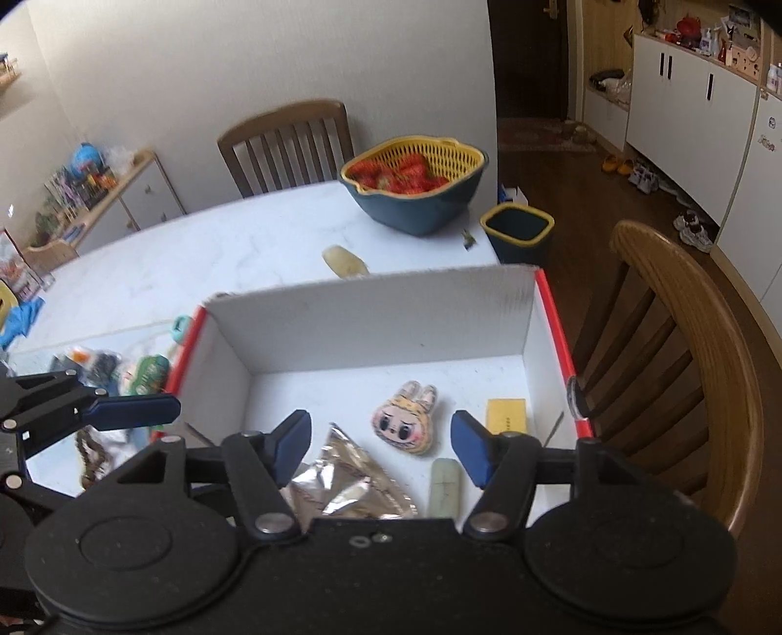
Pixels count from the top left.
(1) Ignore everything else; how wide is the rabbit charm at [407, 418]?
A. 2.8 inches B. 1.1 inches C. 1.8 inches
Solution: C
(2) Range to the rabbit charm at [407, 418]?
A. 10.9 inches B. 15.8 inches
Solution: A
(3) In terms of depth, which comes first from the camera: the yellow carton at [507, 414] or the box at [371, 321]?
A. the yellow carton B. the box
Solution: A
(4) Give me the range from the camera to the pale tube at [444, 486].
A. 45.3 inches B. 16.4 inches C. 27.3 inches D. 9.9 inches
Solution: D
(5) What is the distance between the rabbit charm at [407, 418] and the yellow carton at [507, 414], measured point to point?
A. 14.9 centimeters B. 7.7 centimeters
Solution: B
